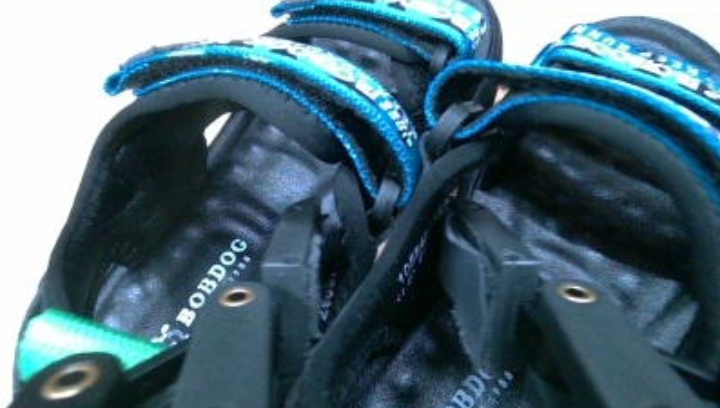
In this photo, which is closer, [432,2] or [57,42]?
[432,2]

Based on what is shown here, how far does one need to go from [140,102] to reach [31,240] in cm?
12.4

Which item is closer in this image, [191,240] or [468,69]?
[468,69]

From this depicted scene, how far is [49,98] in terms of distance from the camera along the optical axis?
0.615 ft

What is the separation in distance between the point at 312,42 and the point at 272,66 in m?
0.041

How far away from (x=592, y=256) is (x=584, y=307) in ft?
0.216

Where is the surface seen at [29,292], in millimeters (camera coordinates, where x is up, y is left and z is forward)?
(-34, 127, 148)

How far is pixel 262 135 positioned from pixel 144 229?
4.9cm

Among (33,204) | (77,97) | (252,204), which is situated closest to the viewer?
(252,204)

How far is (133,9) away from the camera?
209 millimetres

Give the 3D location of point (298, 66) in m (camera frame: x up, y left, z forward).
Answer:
(0.028, 0.013, 0.081)

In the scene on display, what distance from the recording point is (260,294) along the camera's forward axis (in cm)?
6.4

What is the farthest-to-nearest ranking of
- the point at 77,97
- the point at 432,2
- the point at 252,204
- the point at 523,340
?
the point at 77,97
the point at 252,204
the point at 432,2
the point at 523,340

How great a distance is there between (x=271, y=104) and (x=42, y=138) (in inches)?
6.30

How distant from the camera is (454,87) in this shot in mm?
90

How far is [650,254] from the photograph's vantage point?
11.7 cm

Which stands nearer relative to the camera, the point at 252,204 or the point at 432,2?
the point at 432,2

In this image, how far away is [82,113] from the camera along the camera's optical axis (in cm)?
18.3

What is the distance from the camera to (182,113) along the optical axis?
0.306ft

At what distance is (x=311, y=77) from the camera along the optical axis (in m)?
0.081

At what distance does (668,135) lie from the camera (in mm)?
76

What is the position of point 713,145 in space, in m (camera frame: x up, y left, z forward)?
(0.012, -0.072, 0.082)

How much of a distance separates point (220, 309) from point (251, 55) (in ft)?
0.169
